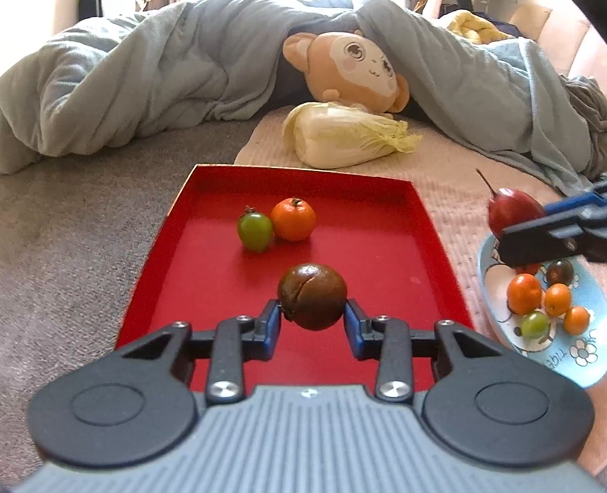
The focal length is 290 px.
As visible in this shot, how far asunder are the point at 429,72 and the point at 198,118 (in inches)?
16.72

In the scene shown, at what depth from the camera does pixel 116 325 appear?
7.59 inches

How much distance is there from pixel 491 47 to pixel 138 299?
85.1 cm

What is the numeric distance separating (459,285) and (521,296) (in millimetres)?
77

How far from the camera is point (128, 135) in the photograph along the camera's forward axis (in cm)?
38.0

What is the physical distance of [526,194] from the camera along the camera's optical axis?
110mm

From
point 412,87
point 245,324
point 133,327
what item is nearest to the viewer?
point 245,324

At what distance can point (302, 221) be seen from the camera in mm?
252

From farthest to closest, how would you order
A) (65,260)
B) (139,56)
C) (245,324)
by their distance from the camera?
1. (139,56)
2. (65,260)
3. (245,324)

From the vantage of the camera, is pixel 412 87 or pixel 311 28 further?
pixel 412 87

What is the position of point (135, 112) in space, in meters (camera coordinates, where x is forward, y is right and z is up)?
(0.353, -0.257, 0.201)

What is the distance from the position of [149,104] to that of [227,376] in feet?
1.500

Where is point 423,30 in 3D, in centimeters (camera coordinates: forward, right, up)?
(40.6, 22.9, 41.1)

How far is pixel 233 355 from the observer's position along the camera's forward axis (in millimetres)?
79

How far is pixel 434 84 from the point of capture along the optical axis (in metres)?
0.425

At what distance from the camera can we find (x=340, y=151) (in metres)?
0.342

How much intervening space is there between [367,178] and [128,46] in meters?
0.404

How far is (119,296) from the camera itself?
0.212m

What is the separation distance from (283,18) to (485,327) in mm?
517

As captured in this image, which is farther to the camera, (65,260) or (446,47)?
(446,47)

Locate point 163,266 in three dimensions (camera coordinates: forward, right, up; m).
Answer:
(0.221, -0.116, -0.017)

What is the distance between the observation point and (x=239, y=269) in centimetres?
23.9

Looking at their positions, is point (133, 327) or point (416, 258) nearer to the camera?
point (133, 327)
